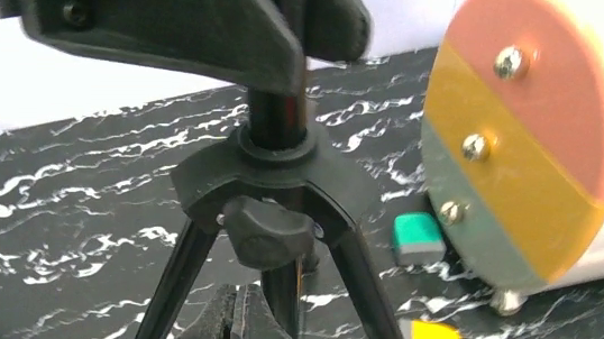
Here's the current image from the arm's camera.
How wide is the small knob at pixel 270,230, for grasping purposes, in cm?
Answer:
About 2.8 cm.
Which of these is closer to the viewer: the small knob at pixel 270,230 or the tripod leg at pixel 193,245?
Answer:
The small knob.
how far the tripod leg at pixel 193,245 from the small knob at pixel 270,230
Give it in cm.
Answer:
About 4.6 cm.
